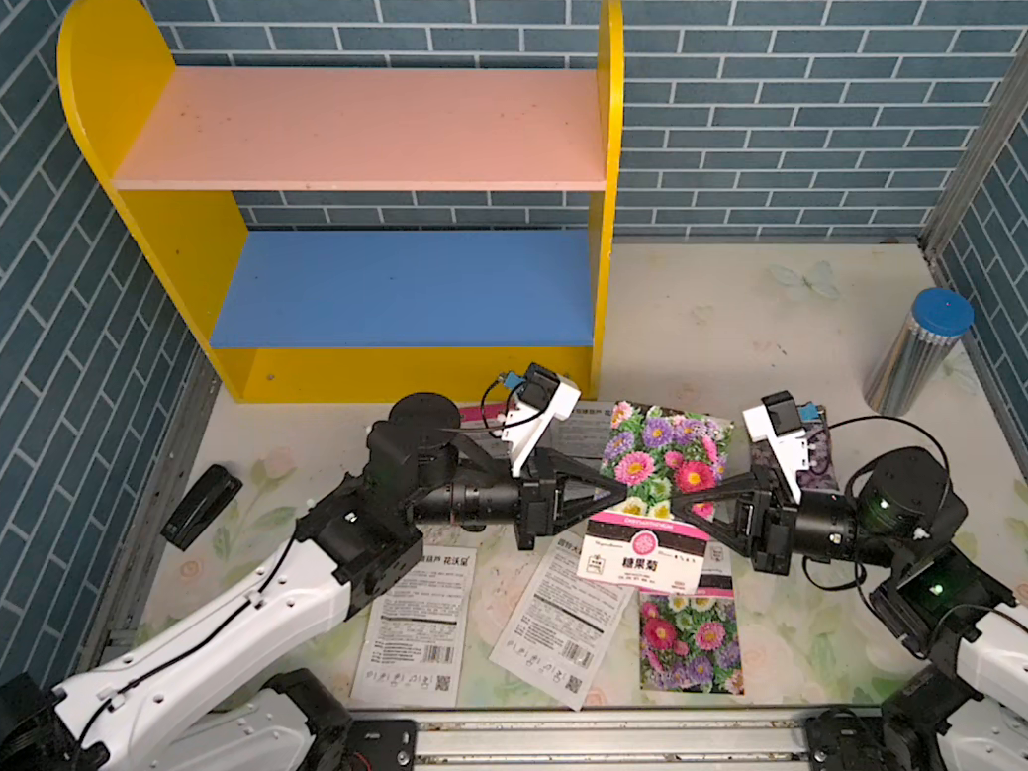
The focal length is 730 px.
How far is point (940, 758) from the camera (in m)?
0.642
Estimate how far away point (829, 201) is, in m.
1.221
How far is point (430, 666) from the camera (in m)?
0.812
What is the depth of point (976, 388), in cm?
106.3
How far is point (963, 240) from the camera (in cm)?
120.8
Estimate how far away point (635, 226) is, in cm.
125.5
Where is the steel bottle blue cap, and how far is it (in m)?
(922, 341), 0.901 m
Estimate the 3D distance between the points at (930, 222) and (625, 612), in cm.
84.7
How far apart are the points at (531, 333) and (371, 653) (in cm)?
41.0
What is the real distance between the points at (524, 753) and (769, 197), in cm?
87.2
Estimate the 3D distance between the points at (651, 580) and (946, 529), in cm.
25.7
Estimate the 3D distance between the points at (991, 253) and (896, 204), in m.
0.171
